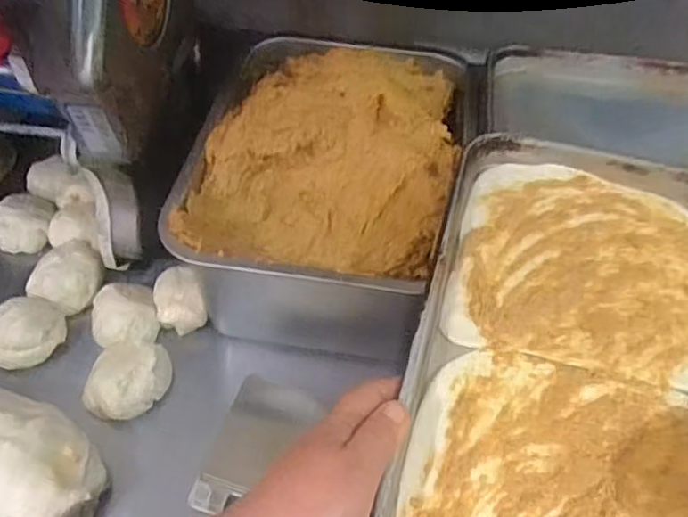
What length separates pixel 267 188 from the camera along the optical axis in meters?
0.58

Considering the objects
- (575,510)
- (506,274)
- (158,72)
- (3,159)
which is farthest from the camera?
(3,159)

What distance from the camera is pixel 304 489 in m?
0.28

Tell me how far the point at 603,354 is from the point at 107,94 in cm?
41.0

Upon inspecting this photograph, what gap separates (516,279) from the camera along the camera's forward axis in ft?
1.43

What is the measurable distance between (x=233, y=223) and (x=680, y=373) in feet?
1.24

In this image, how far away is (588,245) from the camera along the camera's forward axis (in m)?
0.46

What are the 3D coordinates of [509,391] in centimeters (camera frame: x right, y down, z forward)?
(10.2, 8.2, 37.7)

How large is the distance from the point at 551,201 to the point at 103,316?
0.43 metres

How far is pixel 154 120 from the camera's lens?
1.861 feet

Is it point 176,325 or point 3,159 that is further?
point 3,159

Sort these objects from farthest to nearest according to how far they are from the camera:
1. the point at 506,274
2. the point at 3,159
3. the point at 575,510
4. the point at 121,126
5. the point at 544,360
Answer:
the point at 3,159, the point at 121,126, the point at 506,274, the point at 544,360, the point at 575,510

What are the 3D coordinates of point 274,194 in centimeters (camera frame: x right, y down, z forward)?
(-6.6, -6.1, 58.2)

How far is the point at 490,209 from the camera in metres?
0.48

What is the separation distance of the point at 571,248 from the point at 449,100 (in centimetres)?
27.2

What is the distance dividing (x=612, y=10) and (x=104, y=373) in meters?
0.87

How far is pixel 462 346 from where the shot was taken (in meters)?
0.41

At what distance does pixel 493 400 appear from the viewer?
0.37 meters

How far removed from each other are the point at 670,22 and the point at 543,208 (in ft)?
2.08

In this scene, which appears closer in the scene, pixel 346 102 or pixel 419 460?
pixel 419 460

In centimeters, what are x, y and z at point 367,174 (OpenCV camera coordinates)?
(2.2, -7.9, 57.2)

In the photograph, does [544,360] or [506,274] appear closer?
[544,360]

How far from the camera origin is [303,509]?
11.00 inches
